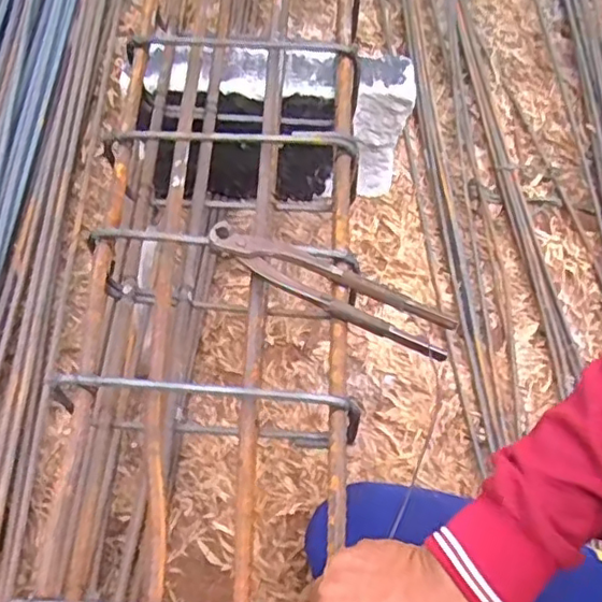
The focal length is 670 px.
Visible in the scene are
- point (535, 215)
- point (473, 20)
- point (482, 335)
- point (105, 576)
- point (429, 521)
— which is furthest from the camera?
point (473, 20)

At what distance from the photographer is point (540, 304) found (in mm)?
920

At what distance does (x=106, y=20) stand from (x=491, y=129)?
0.64m

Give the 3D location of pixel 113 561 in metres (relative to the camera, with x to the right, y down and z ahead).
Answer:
(-0.218, 0.304, 0.768)

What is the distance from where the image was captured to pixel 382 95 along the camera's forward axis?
809 mm

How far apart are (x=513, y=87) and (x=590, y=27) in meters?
0.15

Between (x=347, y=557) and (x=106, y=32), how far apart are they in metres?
1.00

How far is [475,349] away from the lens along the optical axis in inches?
34.11

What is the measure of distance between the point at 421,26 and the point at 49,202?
2.202 ft

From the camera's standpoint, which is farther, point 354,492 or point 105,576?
point 105,576

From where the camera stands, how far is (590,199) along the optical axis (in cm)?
97.2

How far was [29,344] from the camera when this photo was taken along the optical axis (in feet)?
2.87

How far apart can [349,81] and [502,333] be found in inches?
15.62

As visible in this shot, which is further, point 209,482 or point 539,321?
point 539,321

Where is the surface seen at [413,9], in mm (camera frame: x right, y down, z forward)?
(193, -492, 1174)

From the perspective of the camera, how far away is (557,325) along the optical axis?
0.90m

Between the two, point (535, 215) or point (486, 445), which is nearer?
point (486, 445)

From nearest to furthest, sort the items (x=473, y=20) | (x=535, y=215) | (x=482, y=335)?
1. (x=482, y=335)
2. (x=535, y=215)
3. (x=473, y=20)

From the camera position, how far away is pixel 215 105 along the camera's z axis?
2.550ft

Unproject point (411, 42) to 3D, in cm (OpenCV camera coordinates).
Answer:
(18.5, -42.7, 114.6)

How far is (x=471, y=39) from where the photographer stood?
1.14m

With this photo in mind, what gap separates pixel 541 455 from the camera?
366 mm

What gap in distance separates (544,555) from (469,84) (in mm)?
902
